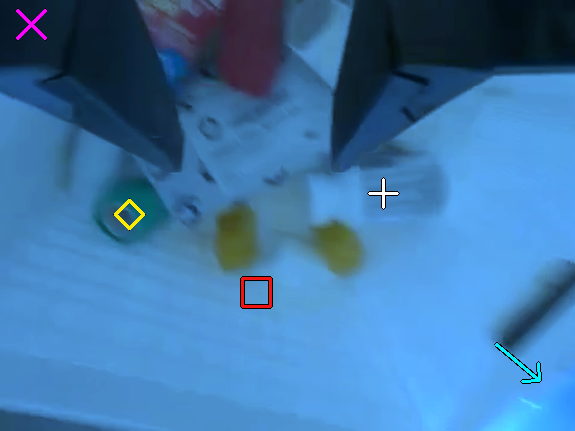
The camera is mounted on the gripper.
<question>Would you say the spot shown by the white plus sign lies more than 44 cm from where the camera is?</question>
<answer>No</answer>
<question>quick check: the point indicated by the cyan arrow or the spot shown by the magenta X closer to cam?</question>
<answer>The spot shown by the magenta X</answer>
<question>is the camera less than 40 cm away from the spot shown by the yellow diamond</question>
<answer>Yes</answer>
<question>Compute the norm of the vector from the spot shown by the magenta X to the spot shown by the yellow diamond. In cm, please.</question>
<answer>Roughly 27.7 cm</answer>
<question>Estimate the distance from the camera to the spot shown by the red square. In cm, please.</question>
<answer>Roughly 34.8 cm</answer>
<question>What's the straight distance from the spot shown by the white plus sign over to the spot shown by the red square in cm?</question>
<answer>Roughly 14.1 cm</answer>
